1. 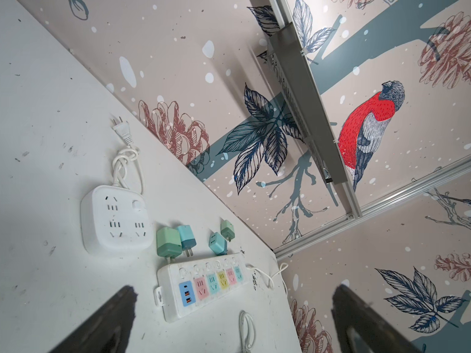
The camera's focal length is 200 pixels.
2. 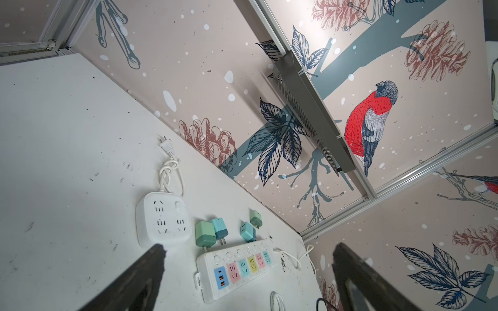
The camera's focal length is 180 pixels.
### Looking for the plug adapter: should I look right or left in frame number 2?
left

